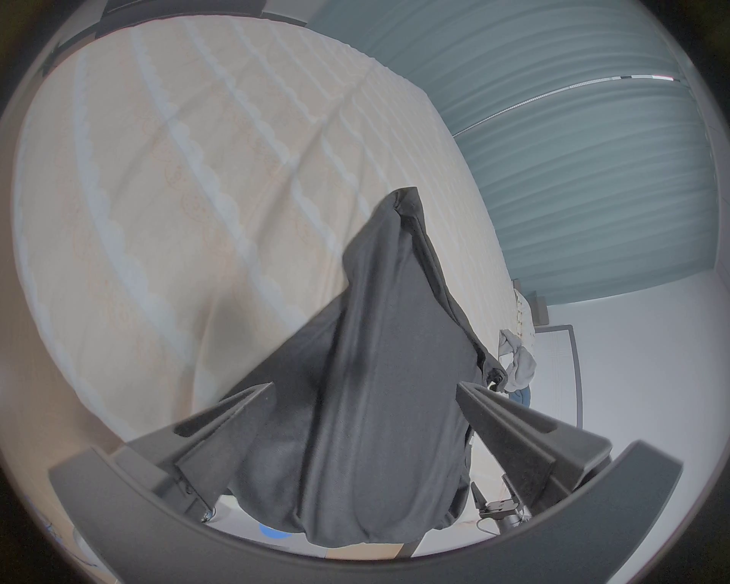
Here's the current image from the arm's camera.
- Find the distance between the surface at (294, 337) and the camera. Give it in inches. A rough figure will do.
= 5
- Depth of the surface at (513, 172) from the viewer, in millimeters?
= 1015
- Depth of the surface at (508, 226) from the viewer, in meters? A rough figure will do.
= 1.27
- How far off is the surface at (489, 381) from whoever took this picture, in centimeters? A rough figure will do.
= 42
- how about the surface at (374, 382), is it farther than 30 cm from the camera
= nope
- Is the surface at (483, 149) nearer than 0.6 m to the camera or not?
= nope
